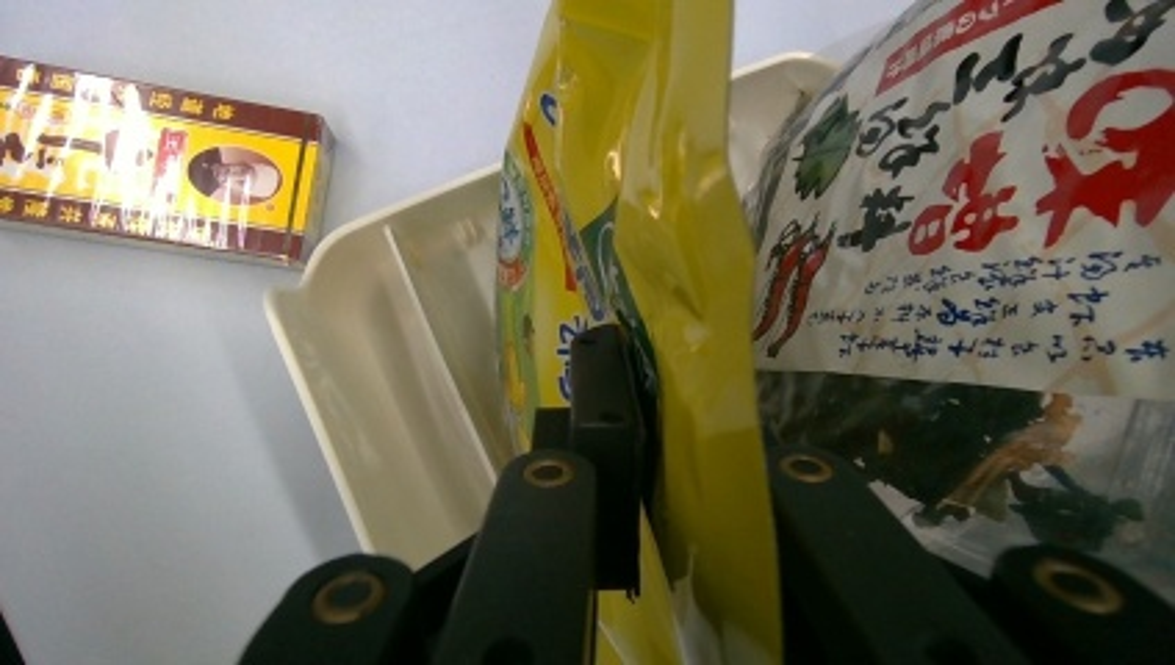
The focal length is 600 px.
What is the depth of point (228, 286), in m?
0.248
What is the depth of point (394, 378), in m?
0.253
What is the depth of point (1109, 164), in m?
0.102
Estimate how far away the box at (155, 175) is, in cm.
23.1
